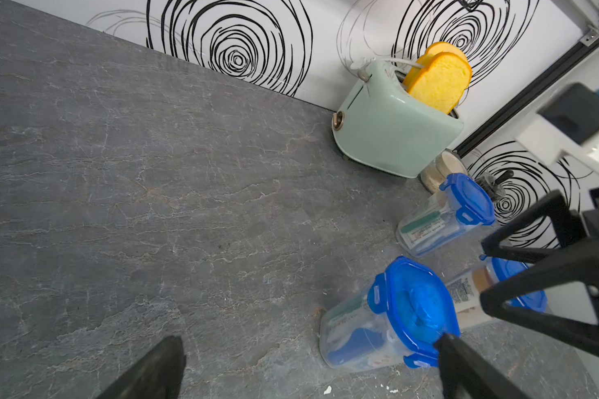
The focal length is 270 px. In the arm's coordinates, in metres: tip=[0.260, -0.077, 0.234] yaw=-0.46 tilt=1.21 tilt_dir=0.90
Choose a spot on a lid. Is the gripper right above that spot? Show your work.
Lid: pixel (475, 212)
Spot straight below the gripper: (187, 398)
Gap right in the picture ≈ 0.327 m
Gap up in the picture ≈ 0.209 m
Picture right, in the arm's axes = (cos(yaw), sin(yaw)) = (cos(-0.46), sin(-0.46)) = (0.896, -0.444)
Picture up, in the arm's axes = (-sin(yaw), cos(yaw)) = (0.444, 0.896)
Move = gap right × picture right + gap up × picture up = 0.327 × (0.896, -0.444) + 0.209 × (0.444, 0.896) = (0.386, 0.042) m
Goal = tip + move = (0.260, -0.077) + (0.386, 0.042) = (0.646, -0.035) m
Distance to move = √(0.386² + 0.042²) = 0.388 m
Lined up (within 0.02 m)? 0.388 ≥ 0.02, so no
